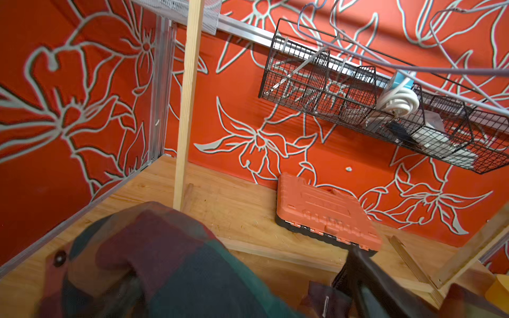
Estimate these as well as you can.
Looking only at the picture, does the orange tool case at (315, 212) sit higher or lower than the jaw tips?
higher
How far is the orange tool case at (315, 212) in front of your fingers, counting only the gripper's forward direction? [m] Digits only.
0.276
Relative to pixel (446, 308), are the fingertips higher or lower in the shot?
higher
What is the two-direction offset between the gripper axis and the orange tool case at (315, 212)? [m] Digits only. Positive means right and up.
(0.147, -0.239)
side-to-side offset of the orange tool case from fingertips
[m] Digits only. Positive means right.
0.147
